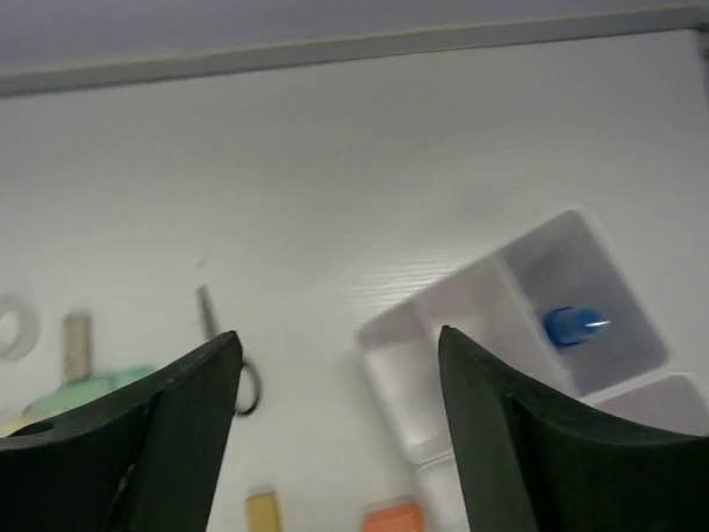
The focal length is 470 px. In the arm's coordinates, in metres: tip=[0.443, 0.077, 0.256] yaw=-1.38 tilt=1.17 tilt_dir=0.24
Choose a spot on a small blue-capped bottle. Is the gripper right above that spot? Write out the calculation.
Small blue-capped bottle: pixel (571, 325)
Where the gripper would land: (384, 385)
Offset right in the image ≈ 0.114 m
Offset up in the image ≈ 0.025 m
Image right, in the arm's axes = (cos(yaw), sin(yaw)) = (cos(-1.38), sin(-1.38)) = (0.190, -0.982)
Image up, in the arm's axes = (-sin(yaw), cos(yaw)) = (0.982, 0.190)
Move = offset right * image right + offset up * image up = 0.114 * (0.190, -0.982) + 0.025 * (0.982, 0.190) = (0.046, -0.107) m
Goal = tip + move = (0.443, 0.077) + (0.046, -0.107) = (0.489, -0.030) m
Length of the move = sqrt(0.046^2 + (-0.107)^2) = 0.116 m
Lined up (within 0.02 m)? 0.116 >= 0.02, so no
